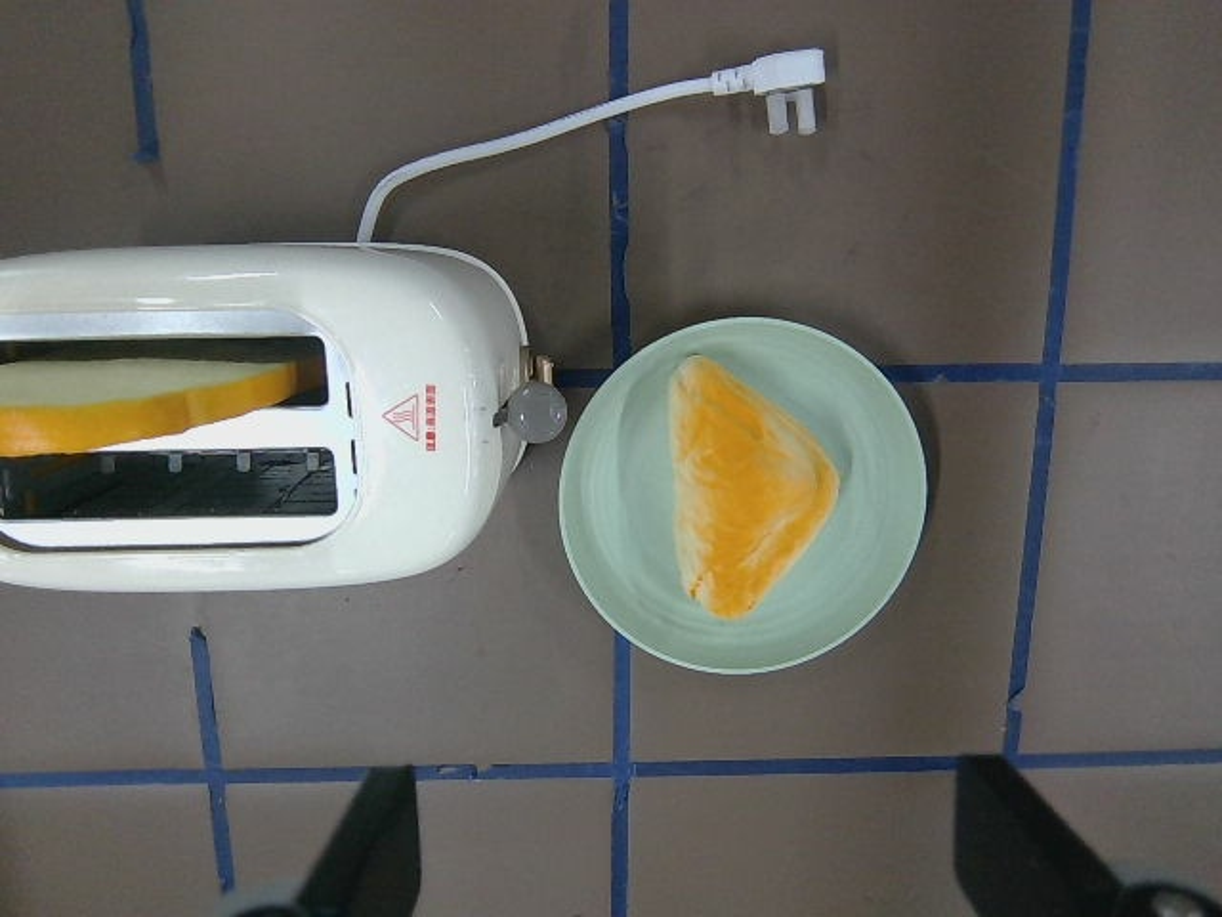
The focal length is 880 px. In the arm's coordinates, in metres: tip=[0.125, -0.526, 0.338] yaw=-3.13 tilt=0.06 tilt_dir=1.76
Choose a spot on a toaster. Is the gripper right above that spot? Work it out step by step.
Toaster: pixel (367, 478)
Spot straight below the gripper: (631, 469)
Error right in the picture ≈ -0.103 m
Error up in the picture ≈ 0.025 m
Picture right, in the arm's axes = (cos(yaw), sin(yaw)) = (cos(-3.13), sin(-3.13)) = (-1.000, -0.012)
Picture up, in the arm's axes = (-sin(yaw), cos(yaw)) = (0.012, -1.000)
Move = error right × picture right + error up × picture up = -0.103 × (-1.000, -0.012) + 0.025 × (0.012, -1.000) = (0.103, -0.024) m
New position = tip + move = (0.125, -0.526) + (0.103, -0.024) = (0.228, -0.550) m
Distance to move = √(0.103² + (-0.024)²) = 0.106 m
Lined up (within 0.02 m)? 0.106 ≥ 0.02, so no
